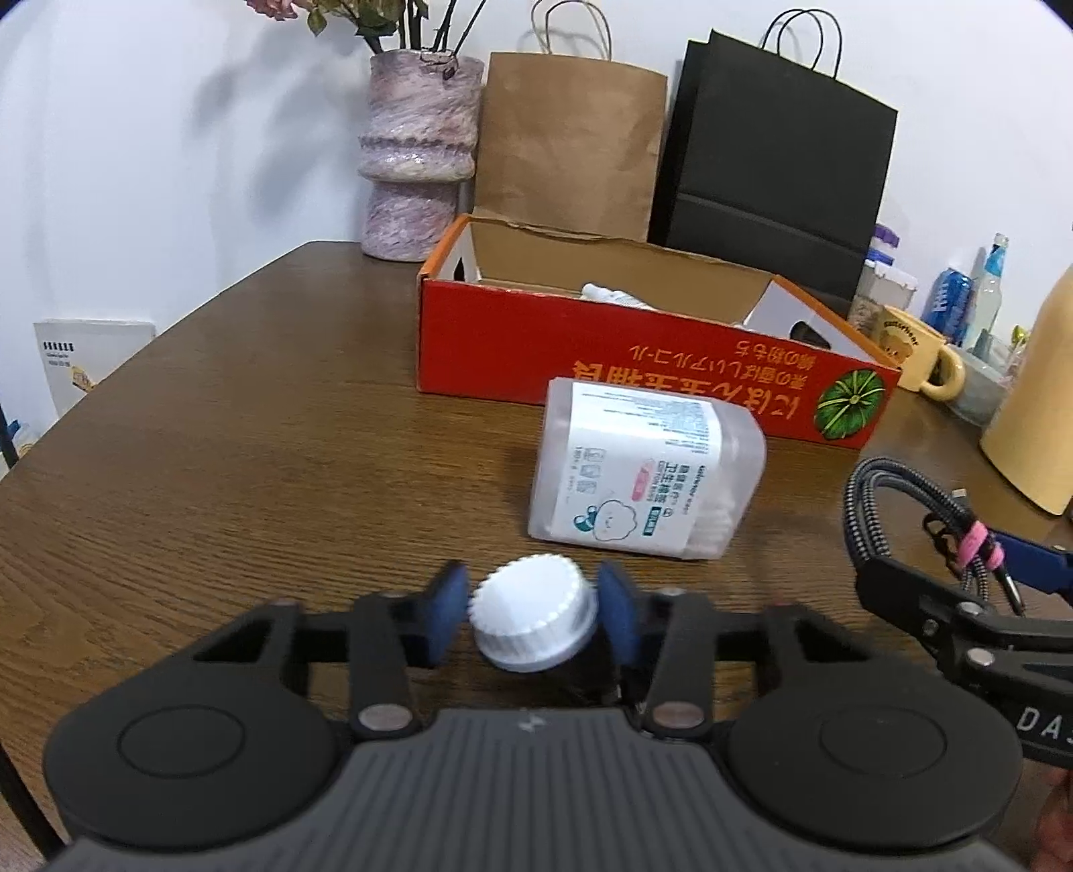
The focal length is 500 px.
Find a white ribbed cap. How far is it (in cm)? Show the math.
Position in the image: (534, 610)
Edges: (475, 639), (592, 587)
Size in the image = sqrt((592 - 475)^2 + (639 - 587)^2) = 128 px
Physical size ≈ 3.5 cm
Distance = focal length * physical size / size in the image = 500 * 3.5 / 128 = 13.7 cm
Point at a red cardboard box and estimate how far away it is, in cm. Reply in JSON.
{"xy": [504, 322], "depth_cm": 26.6}
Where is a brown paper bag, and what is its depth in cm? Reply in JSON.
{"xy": [568, 146], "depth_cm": 49.0}
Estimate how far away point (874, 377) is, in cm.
28.8
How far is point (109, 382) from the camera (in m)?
0.25
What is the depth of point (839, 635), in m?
0.08
